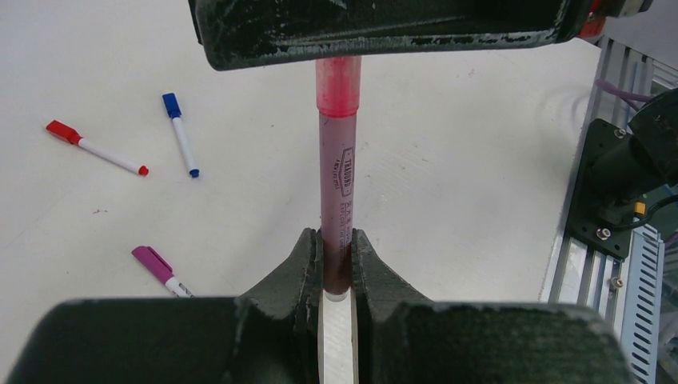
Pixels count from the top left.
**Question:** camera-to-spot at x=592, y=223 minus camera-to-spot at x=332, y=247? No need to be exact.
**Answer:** 27 cm.

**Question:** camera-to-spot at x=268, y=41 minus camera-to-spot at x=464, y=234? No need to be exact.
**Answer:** -30 cm.

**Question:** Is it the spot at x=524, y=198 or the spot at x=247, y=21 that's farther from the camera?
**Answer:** The spot at x=524, y=198.

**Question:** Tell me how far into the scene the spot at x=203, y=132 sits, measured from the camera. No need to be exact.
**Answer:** 37 cm.

